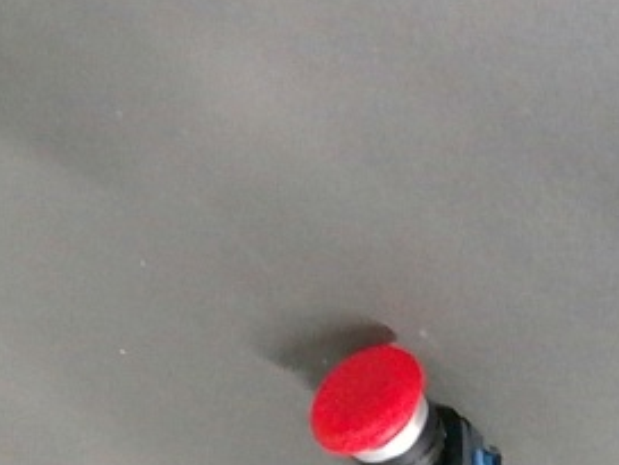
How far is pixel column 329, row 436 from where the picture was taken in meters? 0.250 m
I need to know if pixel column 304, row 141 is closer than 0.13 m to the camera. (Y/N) N
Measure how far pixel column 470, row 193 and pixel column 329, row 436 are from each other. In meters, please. 0.079 m
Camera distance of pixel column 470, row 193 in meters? 0.239 m
